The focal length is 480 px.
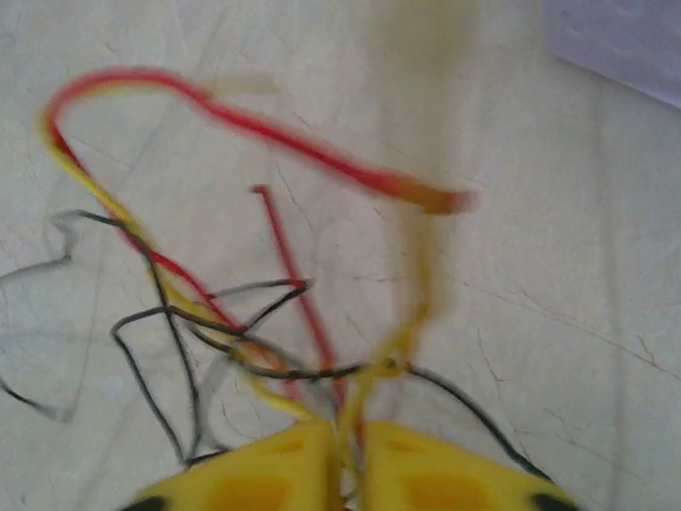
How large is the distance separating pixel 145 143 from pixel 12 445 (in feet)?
0.488

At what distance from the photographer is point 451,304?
0.492ft

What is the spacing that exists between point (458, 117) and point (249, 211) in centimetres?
8.8

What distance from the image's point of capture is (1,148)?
28.9cm

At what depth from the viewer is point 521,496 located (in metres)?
0.063

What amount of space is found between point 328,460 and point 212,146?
0.552 ft

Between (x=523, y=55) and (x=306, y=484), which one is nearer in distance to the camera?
(x=306, y=484)

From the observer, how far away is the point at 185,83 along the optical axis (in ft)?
0.777

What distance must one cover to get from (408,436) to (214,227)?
0.141 metres

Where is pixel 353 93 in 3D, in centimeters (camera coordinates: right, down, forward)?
(0.5, -6.4, 19.2)

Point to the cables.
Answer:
(235, 336)

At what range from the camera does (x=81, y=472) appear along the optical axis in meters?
0.188

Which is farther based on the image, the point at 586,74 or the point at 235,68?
the point at 235,68

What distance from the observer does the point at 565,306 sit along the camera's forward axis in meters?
0.136

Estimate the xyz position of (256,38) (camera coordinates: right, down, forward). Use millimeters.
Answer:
(-39, -101, 226)

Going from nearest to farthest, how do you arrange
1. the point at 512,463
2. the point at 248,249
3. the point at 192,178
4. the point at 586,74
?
the point at 512,463 < the point at 586,74 < the point at 248,249 < the point at 192,178

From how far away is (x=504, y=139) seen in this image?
0.160 metres

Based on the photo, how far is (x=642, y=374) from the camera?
0.407 feet
